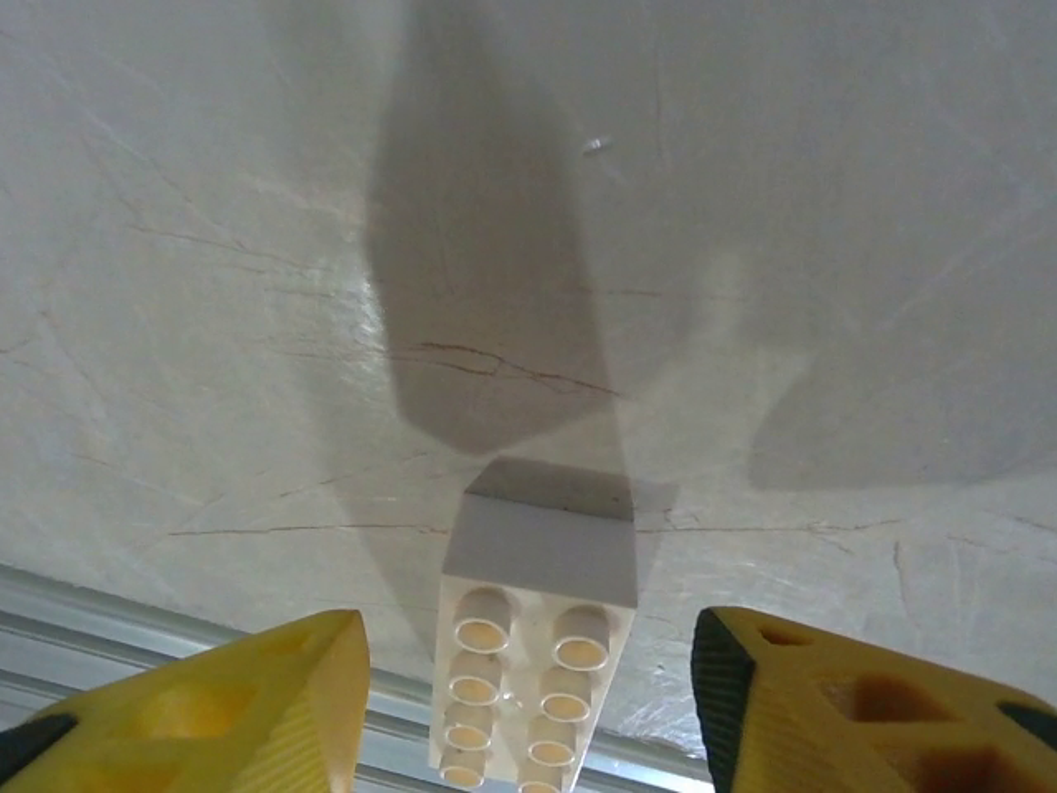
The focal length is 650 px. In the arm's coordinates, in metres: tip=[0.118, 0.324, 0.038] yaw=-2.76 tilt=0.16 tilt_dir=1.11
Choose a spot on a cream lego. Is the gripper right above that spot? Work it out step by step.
Cream lego: at (532, 653)
Where the gripper would land: (540, 572)
Offset right in the image ≈ -0.002 m
Offset up in the image ≈ -0.018 m
Image right, in the arm's axes = (cos(yaw), sin(yaw)) = (cos(-2.76), sin(-2.76)) = (-0.928, -0.372)
Image up, in the arm's axes = (-sin(yaw), cos(yaw)) = (0.372, -0.928)
Move = offset right × image right + offset up × image up = -0.002 × (-0.928, -0.372) + (-0.018) × (0.372, -0.928) = (-0.005, 0.017) m
New position = tip + move = (0.118, 0.324) + (-0.005, 0.017) = (0.113, 0.341) m
Distance to move = √((-0.005)² + 0.017²) = 0.018 m
Lined up (within 0.02 m)? 0.018 < 0.02, so yes
